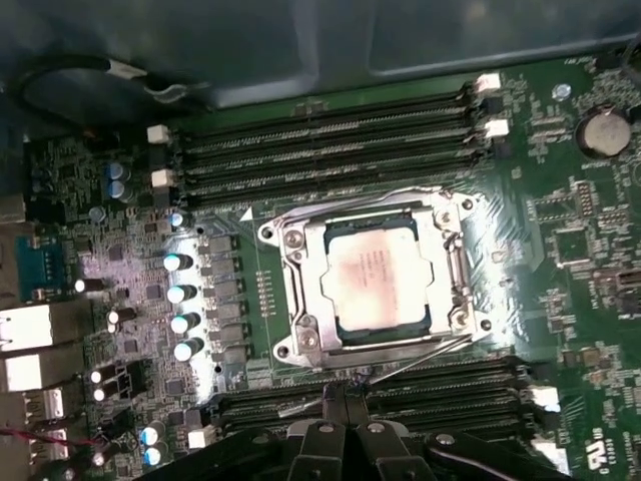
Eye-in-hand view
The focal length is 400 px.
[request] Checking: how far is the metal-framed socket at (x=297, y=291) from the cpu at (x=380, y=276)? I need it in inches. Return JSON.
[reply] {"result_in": 1.5}
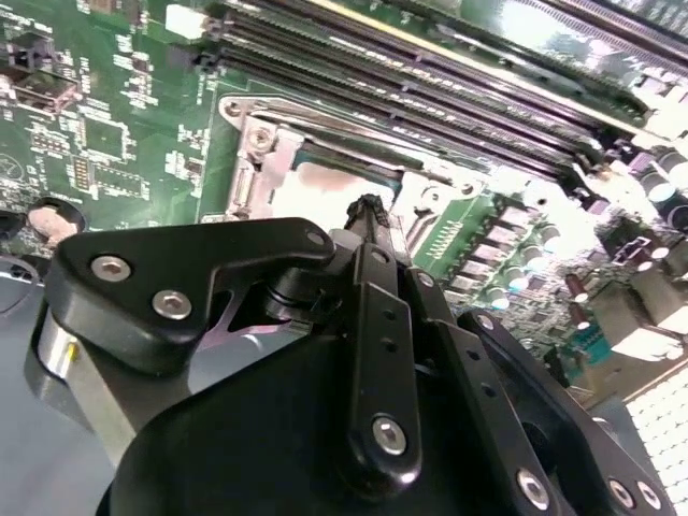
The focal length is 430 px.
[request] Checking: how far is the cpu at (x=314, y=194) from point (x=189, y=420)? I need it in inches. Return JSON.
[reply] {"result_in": 4.6}
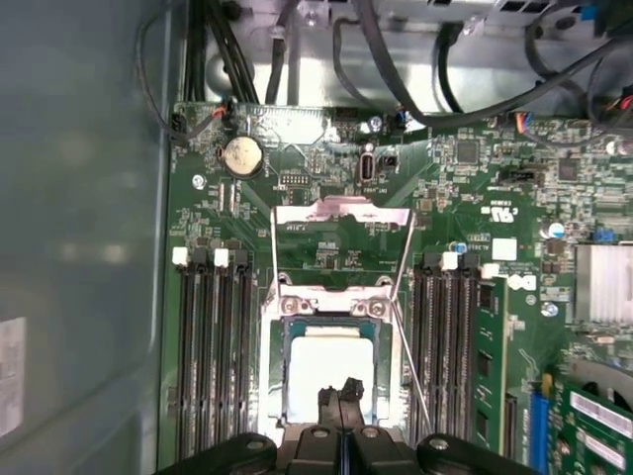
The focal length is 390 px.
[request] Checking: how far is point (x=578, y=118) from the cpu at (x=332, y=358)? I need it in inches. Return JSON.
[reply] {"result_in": 7.6}
